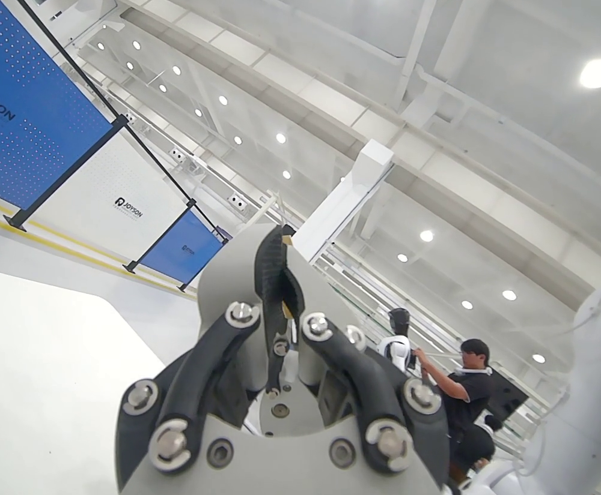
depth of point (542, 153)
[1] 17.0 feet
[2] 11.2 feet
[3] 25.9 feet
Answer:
[1]
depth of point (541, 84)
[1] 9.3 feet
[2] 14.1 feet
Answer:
[2]
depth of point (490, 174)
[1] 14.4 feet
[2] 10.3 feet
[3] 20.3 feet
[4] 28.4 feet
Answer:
[3]
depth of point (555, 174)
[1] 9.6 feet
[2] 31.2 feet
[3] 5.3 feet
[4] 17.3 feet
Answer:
[4]
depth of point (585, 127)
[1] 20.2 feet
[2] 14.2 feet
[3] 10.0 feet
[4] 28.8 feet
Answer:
[2]
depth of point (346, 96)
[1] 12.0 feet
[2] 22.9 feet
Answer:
[2]
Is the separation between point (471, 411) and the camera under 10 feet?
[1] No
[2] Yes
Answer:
[2]
